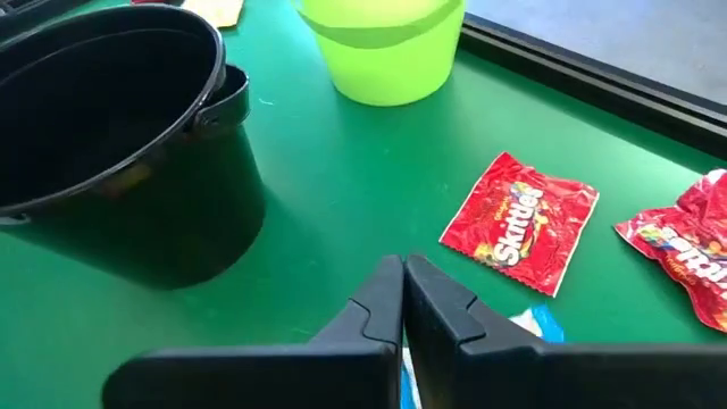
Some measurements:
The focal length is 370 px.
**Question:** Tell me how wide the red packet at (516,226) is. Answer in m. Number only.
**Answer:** 0.07

